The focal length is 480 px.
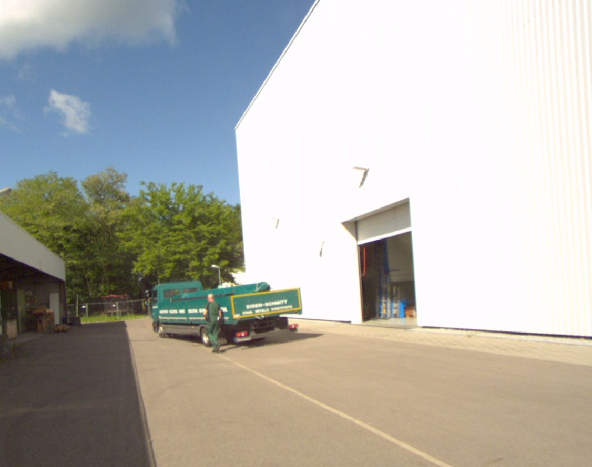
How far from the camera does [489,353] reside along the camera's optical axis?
37.9 feet

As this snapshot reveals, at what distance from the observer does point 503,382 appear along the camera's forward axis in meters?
8.66

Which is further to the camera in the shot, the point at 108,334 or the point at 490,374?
the point at 108,334

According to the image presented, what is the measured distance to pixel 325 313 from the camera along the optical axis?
23598 millimetres

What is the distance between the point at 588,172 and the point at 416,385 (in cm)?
607

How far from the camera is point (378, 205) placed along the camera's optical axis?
62.9 feet

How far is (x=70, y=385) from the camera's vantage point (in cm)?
889

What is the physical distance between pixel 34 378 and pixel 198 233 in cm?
4419

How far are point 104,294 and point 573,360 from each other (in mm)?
57857

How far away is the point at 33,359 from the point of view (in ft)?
44.7

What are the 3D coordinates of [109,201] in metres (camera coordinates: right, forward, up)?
(-23.32, 56.82, 4.25)

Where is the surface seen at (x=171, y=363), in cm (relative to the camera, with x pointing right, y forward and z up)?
(-345, 1247, -353)

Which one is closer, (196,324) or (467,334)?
(467,334)

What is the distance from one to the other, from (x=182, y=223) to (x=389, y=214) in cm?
3905

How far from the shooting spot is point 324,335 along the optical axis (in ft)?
58.5

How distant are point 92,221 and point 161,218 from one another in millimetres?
7930

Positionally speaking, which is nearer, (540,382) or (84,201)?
(540,382)

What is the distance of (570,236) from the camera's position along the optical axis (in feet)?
39.6

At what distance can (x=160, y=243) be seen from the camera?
49.5m

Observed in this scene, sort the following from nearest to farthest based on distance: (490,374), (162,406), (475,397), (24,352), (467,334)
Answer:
(162,406)
(475,397)
(490,374)
(467,334)
(24,352)

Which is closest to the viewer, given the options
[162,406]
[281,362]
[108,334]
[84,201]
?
[162,406]

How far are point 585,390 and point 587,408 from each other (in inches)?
46.8

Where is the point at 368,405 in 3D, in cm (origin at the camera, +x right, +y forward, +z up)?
(100, 729, -256)
